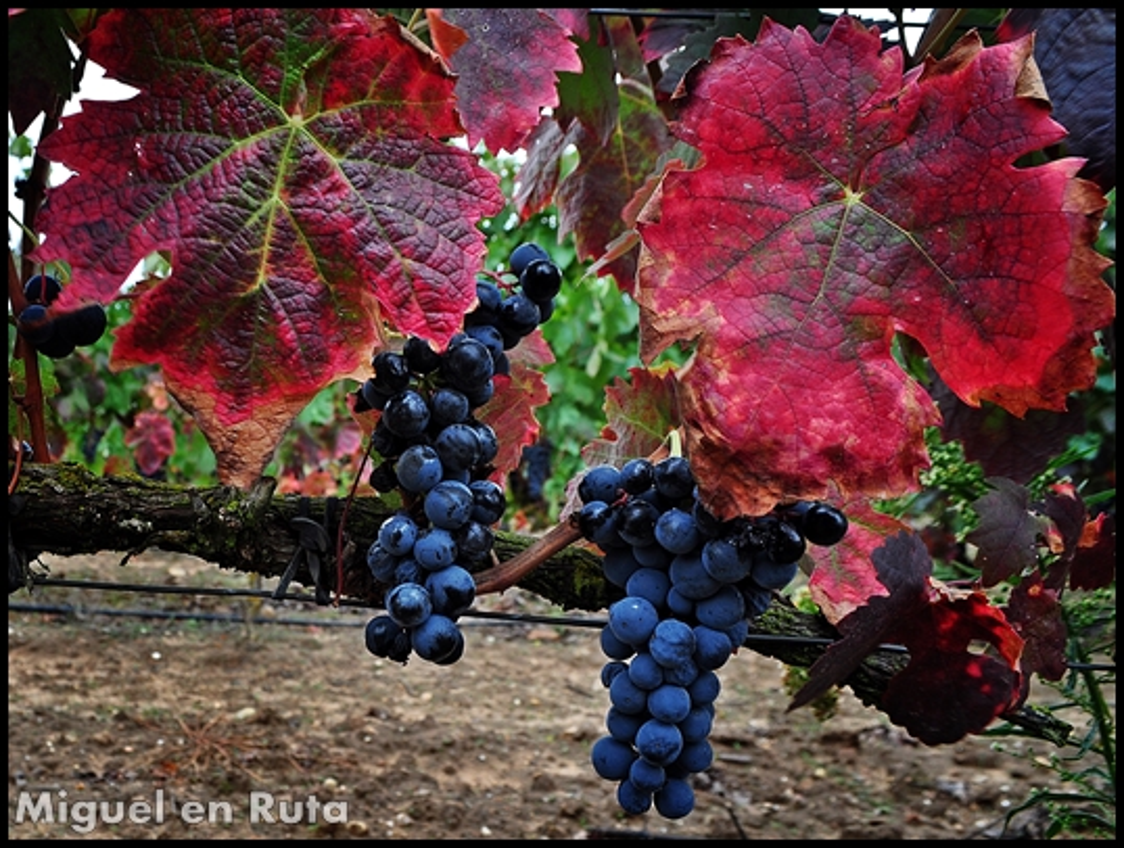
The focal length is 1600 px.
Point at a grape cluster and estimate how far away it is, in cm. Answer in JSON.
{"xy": [443, 460], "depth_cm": 49.2}
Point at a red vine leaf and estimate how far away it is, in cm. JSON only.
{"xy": [863, 260], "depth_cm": 45.1}
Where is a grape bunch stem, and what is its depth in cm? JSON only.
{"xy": [527, 560], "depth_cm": 51.1}
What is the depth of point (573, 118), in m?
0.603
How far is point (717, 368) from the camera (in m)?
0.434
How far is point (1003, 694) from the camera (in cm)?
51.4
